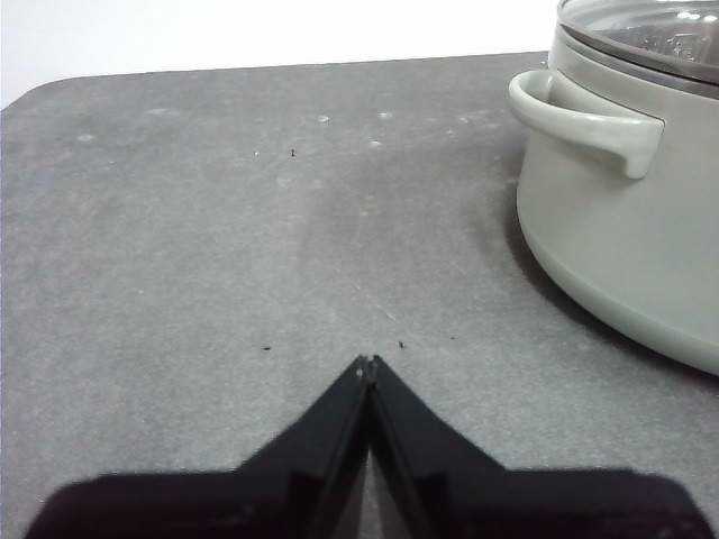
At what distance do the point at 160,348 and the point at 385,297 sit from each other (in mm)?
130

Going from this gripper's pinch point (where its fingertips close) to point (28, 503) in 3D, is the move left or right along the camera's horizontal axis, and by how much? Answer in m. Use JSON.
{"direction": "left", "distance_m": 0.141}

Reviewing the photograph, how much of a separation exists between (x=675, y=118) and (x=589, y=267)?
3.19 inches

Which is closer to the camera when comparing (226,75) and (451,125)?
(451,125)

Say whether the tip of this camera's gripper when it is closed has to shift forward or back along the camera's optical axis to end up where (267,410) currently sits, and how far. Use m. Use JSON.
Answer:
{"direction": "forward", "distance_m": 0.121}

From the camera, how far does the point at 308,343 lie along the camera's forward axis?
0.915 ft

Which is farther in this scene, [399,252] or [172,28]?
[172,28]

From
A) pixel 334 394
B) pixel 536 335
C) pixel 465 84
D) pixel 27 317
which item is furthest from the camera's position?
pixel 465 84

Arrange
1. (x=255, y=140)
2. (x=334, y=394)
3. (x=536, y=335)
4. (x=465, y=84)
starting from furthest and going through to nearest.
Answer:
(x=465, y=84)
(x=255, y=140)
(x=536, y=335)
(x=334, y=394)

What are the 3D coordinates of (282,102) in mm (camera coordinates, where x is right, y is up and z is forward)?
(-98, 192, 585)

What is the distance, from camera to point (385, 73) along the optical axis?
659mm

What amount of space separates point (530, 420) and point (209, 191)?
0.306 metres

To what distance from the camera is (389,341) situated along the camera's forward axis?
278 millimetres

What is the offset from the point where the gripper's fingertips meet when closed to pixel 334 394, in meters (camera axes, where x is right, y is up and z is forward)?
(-0.008, 0.004, -0.018)

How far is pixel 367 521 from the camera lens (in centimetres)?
20.2

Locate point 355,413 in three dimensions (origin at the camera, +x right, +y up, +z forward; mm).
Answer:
(-2, -28, 99)

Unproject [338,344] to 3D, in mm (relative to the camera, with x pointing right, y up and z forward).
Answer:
(-16, -40, 278)

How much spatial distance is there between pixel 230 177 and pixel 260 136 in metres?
0.090

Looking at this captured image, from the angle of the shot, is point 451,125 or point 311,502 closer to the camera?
point 311,502

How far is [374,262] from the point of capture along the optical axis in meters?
0.336

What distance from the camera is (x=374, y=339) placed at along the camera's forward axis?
27.9 centimetres

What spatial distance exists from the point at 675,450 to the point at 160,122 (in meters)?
0.532

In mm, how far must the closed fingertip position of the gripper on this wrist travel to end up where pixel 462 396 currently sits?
136

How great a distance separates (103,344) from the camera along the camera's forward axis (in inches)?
11.10

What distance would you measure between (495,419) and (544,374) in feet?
0.128

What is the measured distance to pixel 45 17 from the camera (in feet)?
2.114

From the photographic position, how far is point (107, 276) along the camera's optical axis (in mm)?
330
